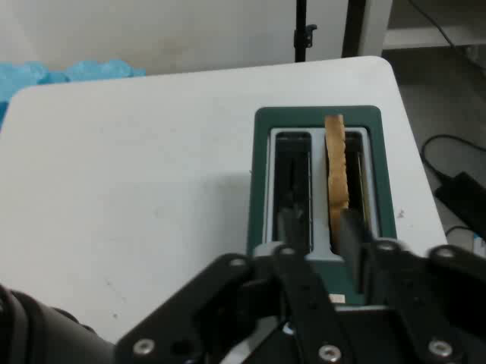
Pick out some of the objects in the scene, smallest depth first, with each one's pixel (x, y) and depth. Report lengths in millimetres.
1. black metal pole: [300, 46], 922 mm
2. black power adapter: [461, 193], 1222 mm

